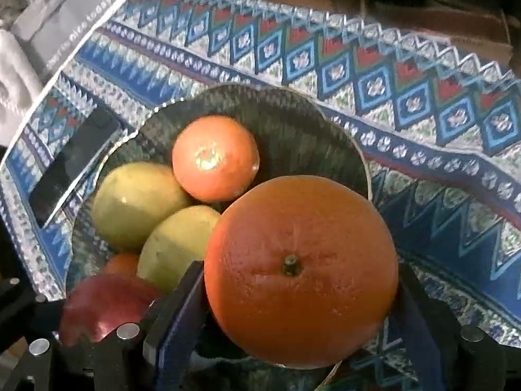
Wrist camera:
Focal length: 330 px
1. Suppose a coordinate system puts the large orange at (299, 260) at a lower x than the dark red apple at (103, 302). Toward which image side, right or left, does x increase?
a: right
b: left
b
2. To bring the large orange at (299, 260) toward the dark red apple, should the gripper drag it leftward in the image?
a: yes
b: no
a
